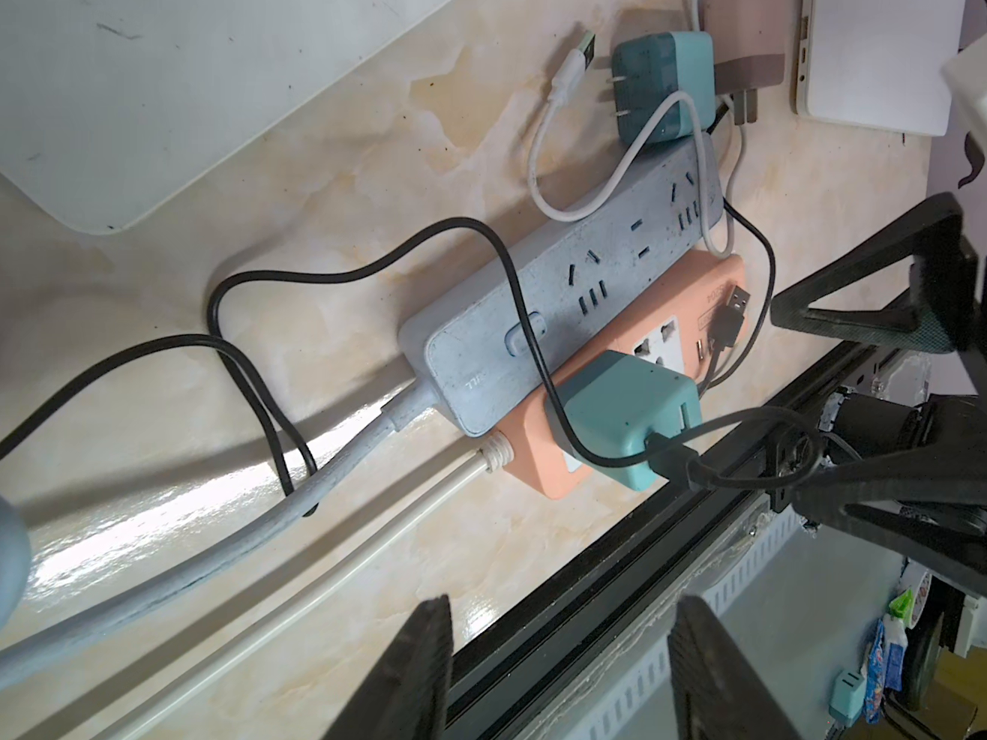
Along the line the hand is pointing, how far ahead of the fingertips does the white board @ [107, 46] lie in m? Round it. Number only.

0.07

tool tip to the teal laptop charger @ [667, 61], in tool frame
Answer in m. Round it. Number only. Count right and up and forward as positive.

(+0.05, +0.09, +0.18)

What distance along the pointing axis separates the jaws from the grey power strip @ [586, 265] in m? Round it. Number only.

0.14

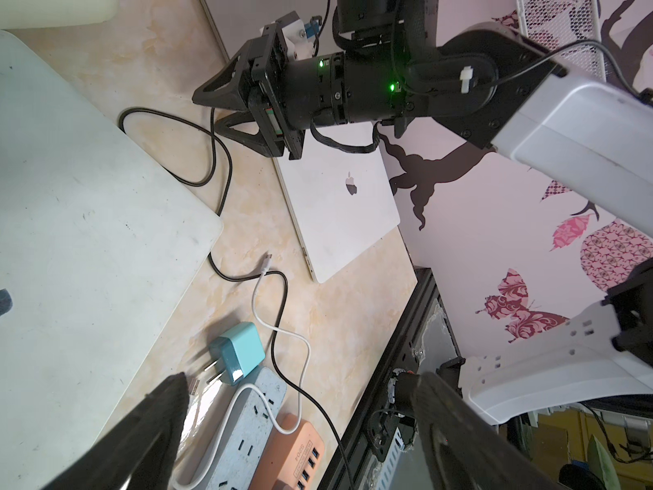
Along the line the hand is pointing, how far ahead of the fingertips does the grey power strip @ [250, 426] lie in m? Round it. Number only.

0.10

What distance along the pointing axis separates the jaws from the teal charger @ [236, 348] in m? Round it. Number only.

0.13

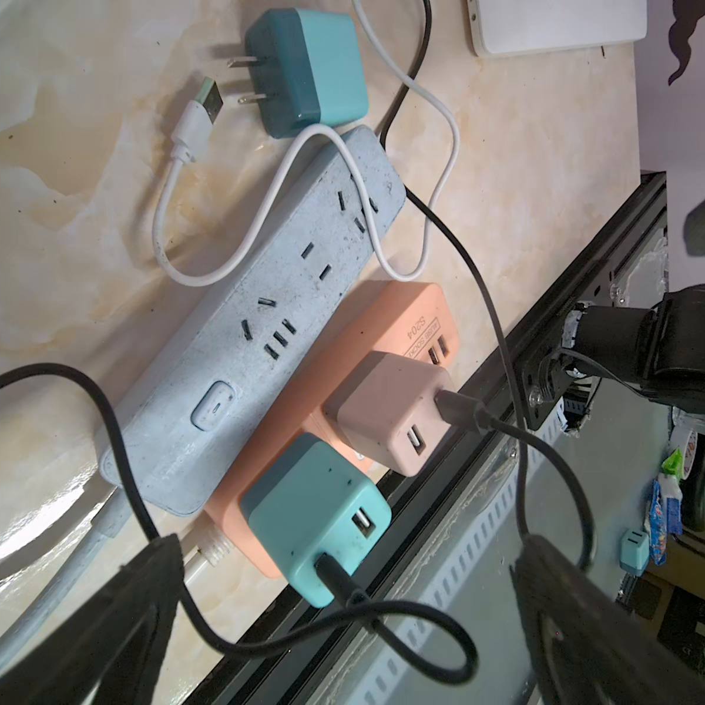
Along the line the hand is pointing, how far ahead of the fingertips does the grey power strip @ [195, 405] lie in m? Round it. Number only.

0.06

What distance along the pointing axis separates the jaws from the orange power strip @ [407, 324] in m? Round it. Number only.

0.13

